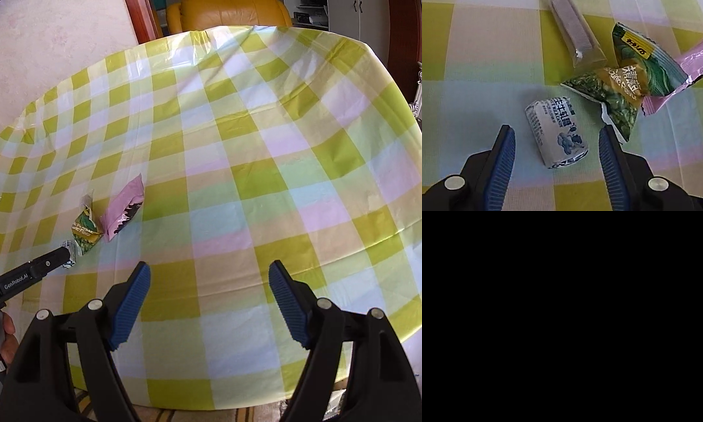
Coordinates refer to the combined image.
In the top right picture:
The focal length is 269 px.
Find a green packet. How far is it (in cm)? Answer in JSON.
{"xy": [611, 100], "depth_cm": 13.6}
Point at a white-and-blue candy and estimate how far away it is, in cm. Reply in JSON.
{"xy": [557, 137], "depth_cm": 12.5}
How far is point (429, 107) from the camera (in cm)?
12.8
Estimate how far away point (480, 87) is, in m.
0.142
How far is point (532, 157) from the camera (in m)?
0.131
